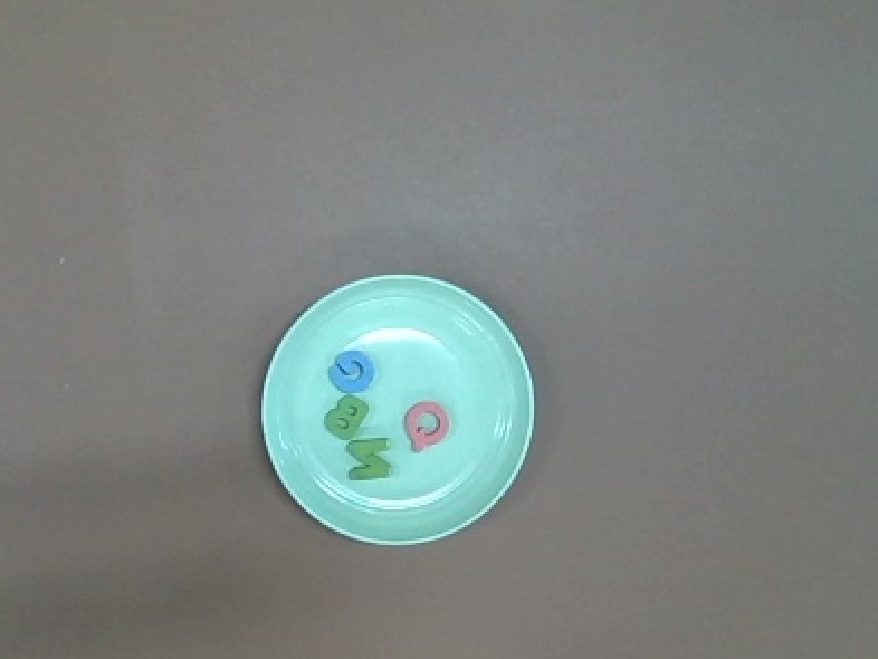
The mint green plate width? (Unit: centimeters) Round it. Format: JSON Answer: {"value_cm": 20}
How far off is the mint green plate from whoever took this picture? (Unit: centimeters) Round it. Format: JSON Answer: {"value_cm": 65}
